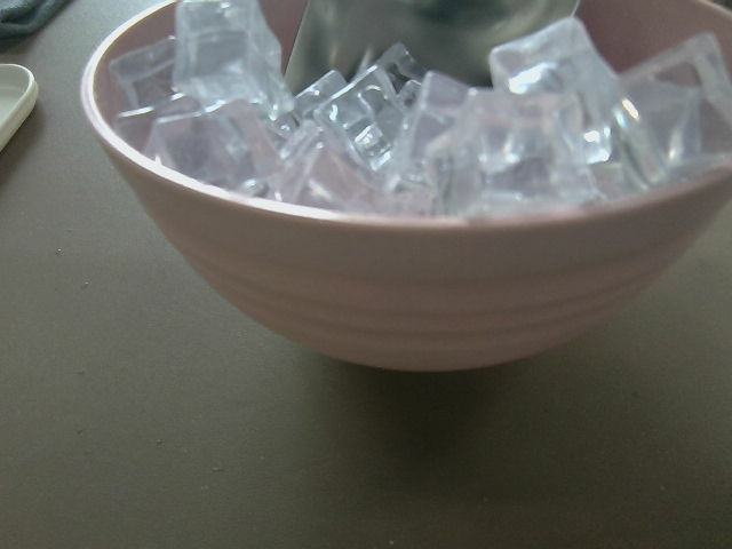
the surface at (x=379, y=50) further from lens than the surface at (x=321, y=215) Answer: yes
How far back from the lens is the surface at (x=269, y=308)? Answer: 137 mm
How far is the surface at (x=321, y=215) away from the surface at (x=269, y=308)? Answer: 51 mm
